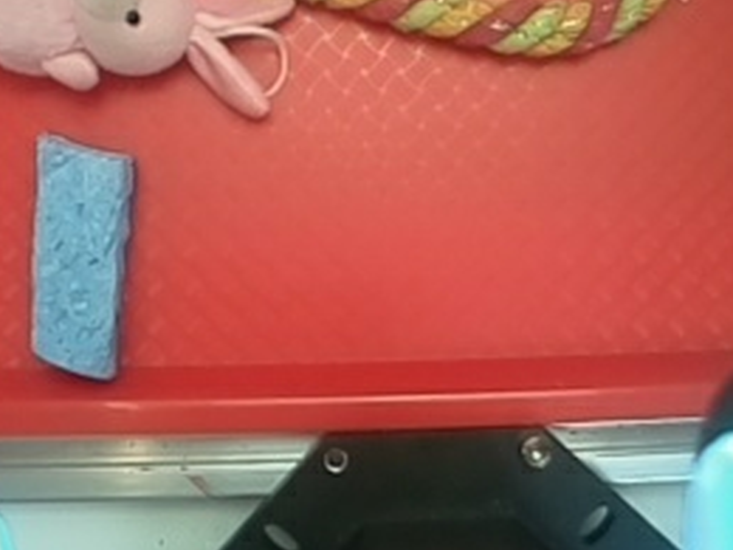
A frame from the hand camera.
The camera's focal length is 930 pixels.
Please tell me the depth of the spot at x=401, y=224 as seen from the camera. Answer: 30.2 cm
How far back from the lens is the pink bunny near x=85, y=7? Answer: 27.5 cm
Can you estimate how far the pink bunny near x=85, y=7 is from the blue sponge near x=85, y=252? Answer: 7.5 cm
Estimate depth: the blue sponge near x=85, y=252. Answer: 28.3 cm
Where along the depth axis is the spot at x=449, y=359, counting from the camera? Answer: 30.4 cm
